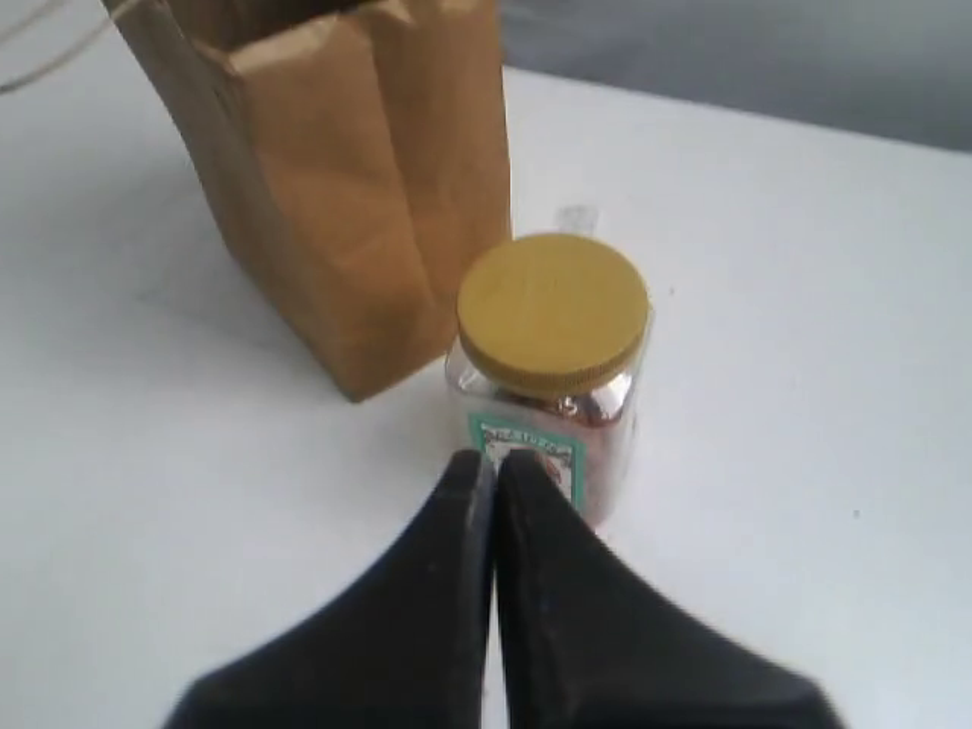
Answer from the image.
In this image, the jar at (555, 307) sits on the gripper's right.
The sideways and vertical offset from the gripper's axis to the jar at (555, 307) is 3.5cm right and 4.1cm down.
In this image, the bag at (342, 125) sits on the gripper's left.
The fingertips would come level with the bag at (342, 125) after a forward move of 28.3cm.
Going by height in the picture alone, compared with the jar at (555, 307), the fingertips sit lower.
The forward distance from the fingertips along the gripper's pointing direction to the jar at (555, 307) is 24.1cm.
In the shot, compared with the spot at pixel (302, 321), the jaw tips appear lower.
